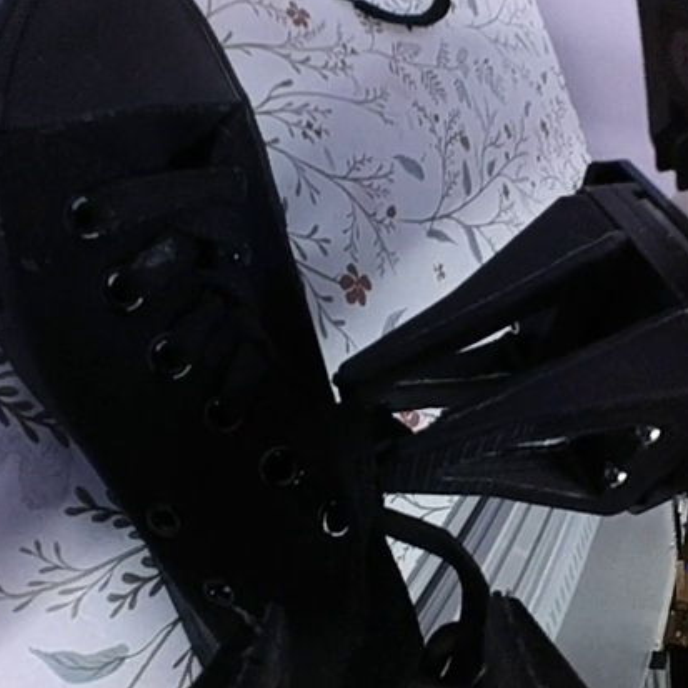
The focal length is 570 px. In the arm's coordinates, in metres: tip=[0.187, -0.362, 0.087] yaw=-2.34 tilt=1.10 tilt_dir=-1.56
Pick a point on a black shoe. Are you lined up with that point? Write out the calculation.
Black shoe: pixel (127, 252)
Where the gripper would land if it went straight down: (150, 562)
Gap right in the picture ~ -0.036 m
Gap up in the picture ~ 0.068 m
Picture right, in the arm's axes = (cos(yaw), sin(yaw)) = (cos(-2.34), sin(-2.34)) = (-0.696, -0.718)
Picture up, in the arm's axes = (-sin(yaw), cos(yaw)) = (0.718, -0.696)
Move = gap right * picture right + gap up * picture up = -0.036 * (-0.696, -0.718) + 0.068 * (0.718, -0.696) = (0.074, -0.021) m
Goal = tip + move = (0.187, -0.362) + (0.074, -0.021) = (0.261, -0.383) m
Distance to move = sqrt(0.074**2 + (-0.021)**2) = 0.077 m
Lined up (within 0.02 m)? 0.077 >= 0.02, so no
